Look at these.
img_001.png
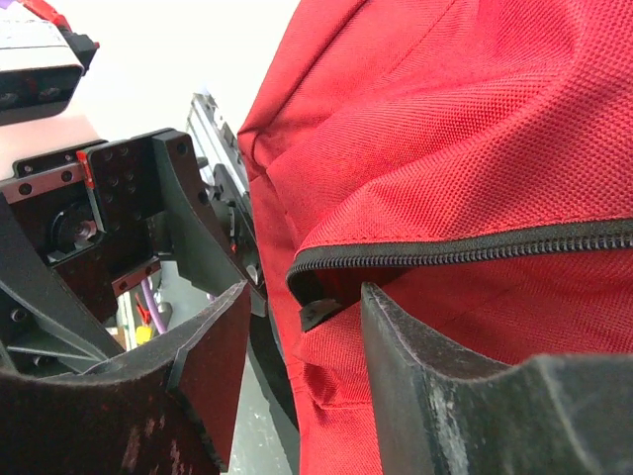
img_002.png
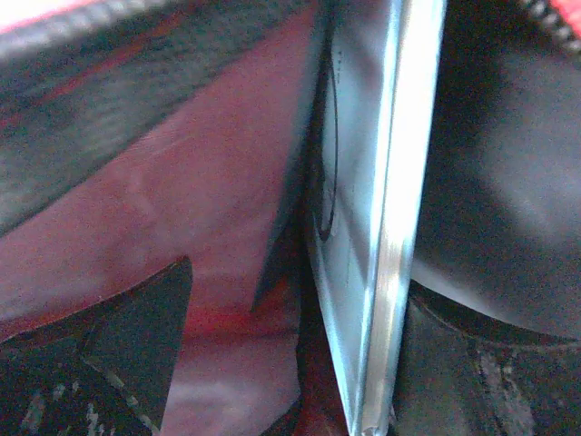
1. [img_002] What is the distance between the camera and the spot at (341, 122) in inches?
4.2
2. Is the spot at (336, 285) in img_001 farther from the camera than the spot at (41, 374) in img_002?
yes
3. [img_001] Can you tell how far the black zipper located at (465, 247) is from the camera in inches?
4.5
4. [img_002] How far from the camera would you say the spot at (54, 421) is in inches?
2.6
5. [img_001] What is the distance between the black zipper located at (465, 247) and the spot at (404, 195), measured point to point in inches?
1.0
